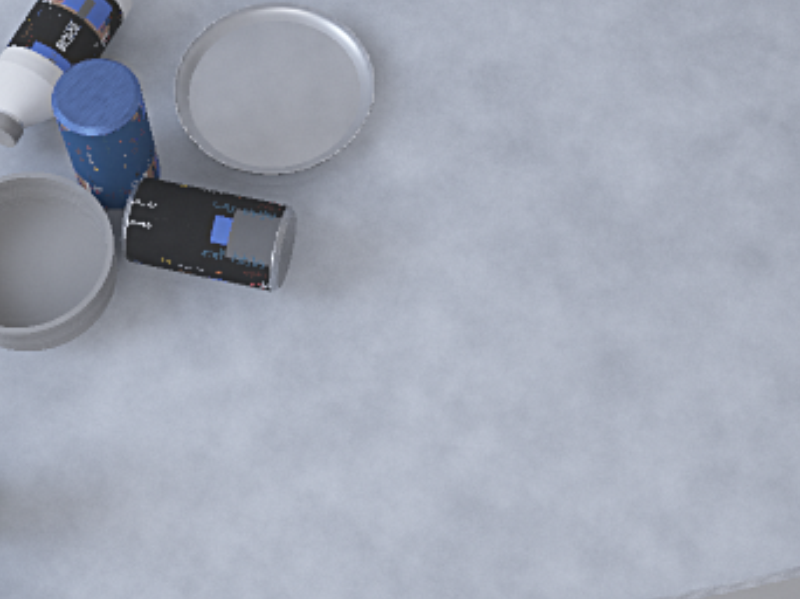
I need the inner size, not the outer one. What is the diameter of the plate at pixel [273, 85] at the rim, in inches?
6
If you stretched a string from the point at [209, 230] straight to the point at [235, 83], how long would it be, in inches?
7
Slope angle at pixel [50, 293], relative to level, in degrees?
0
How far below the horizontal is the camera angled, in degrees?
65
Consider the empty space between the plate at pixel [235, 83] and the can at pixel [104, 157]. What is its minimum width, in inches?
1
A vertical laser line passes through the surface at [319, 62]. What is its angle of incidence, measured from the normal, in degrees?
0
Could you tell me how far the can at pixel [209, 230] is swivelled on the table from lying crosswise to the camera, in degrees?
12
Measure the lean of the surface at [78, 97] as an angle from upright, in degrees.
90
